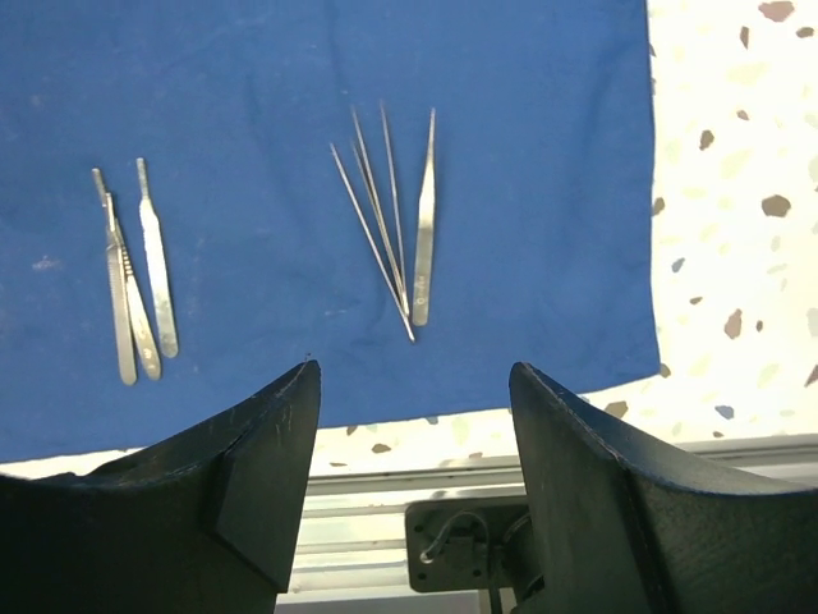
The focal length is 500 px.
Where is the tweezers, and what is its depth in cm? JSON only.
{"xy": [422, 237], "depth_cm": 31.4}
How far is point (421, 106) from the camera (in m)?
0.298
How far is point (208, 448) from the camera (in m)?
0.084
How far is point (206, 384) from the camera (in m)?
0.336
